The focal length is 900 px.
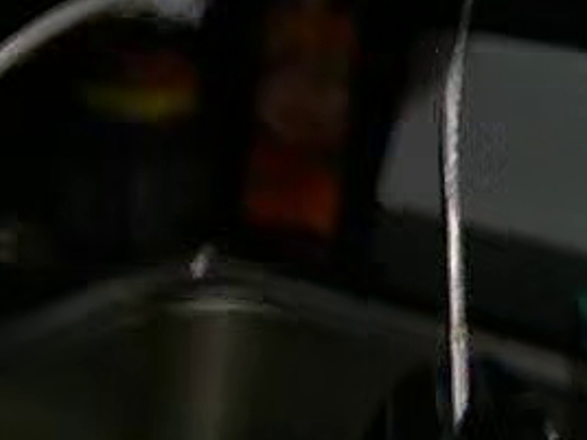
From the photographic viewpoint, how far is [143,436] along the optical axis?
0.637 meters

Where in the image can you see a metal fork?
(454,141)

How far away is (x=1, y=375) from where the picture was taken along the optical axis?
0.518 meters

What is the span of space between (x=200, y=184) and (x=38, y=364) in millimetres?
225

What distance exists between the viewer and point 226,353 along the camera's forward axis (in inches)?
25.83

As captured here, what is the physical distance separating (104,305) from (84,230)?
7.8cm

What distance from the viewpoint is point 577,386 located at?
52.5 centimetres

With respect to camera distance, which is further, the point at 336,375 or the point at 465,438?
the point at 336,375

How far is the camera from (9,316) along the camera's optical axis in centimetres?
54.7

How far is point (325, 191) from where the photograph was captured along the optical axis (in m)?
0.748

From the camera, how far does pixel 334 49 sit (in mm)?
718

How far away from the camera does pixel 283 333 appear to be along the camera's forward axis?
0.648 meters

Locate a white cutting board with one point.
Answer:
[566,152]

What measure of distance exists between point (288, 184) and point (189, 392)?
191mm

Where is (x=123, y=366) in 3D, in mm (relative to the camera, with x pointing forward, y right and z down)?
(602, -110, 96)

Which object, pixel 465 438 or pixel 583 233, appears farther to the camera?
pixel 583 233

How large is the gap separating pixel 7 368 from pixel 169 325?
12.8 cm

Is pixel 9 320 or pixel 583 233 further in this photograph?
pixel 583 233

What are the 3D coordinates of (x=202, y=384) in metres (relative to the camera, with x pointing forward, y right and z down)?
(0.659, -0.065, 0.119)
